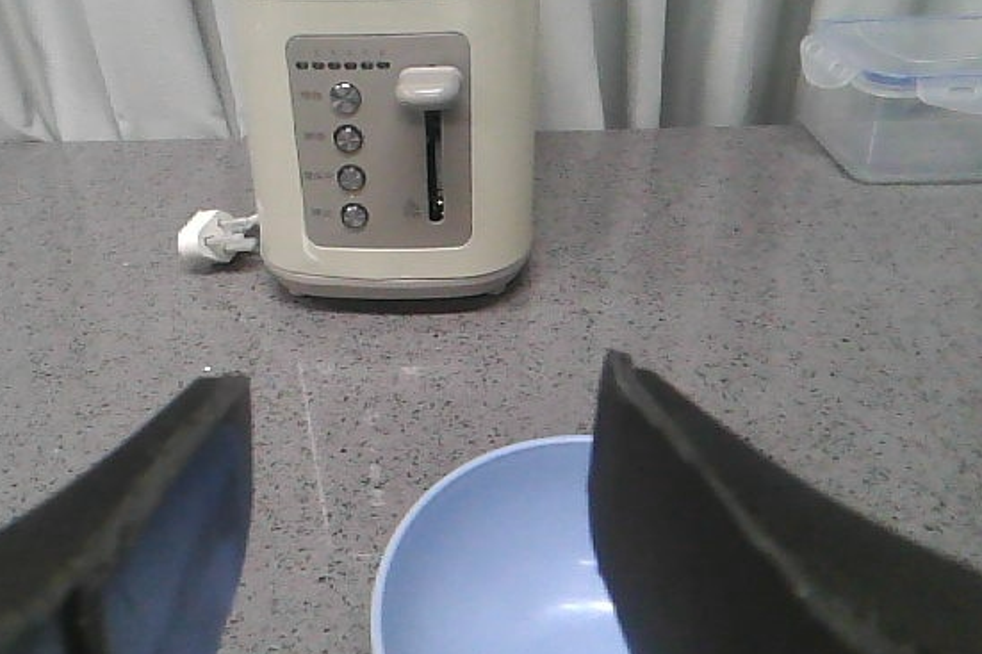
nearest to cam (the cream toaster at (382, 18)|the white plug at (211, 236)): the cream toaster
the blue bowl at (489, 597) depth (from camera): 11 inches
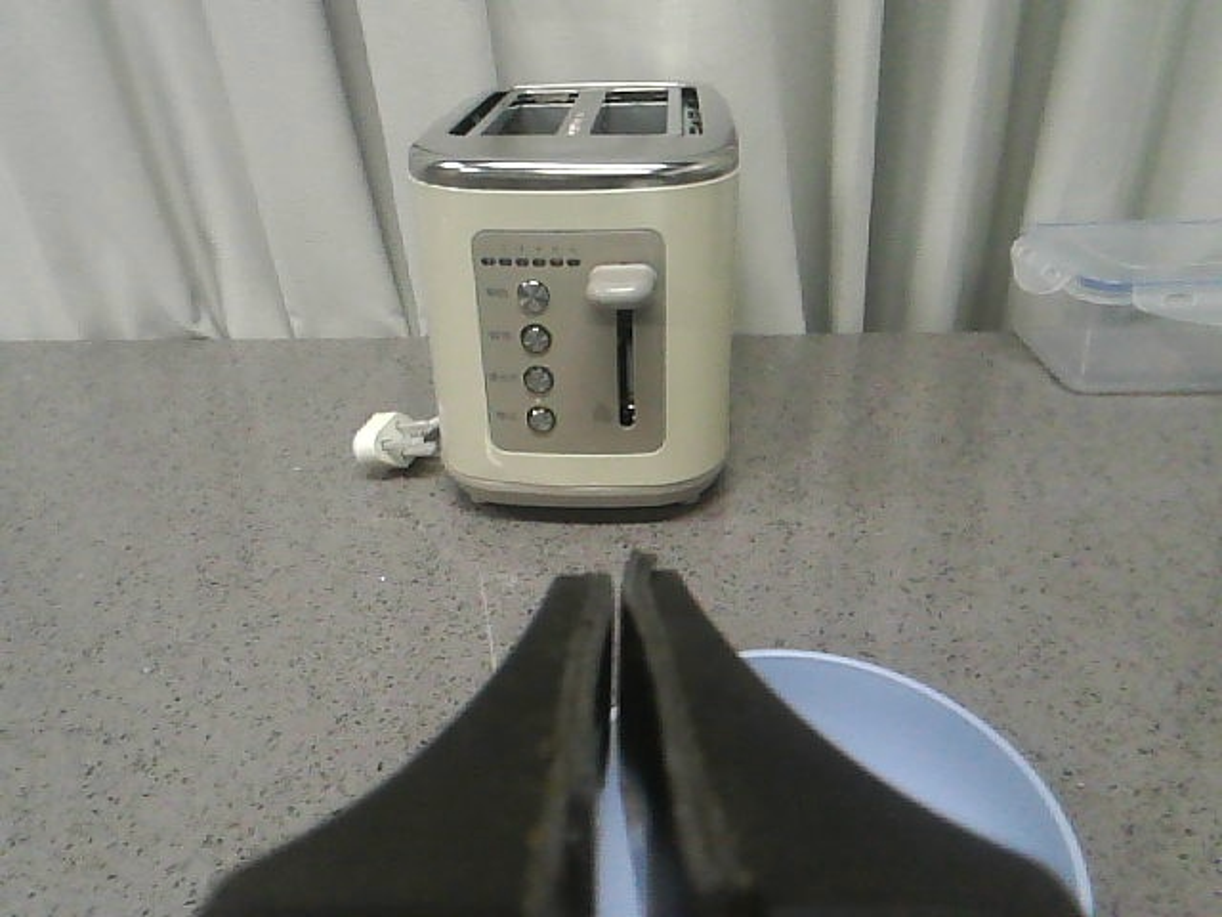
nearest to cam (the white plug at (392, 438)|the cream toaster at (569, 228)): the cream toaster
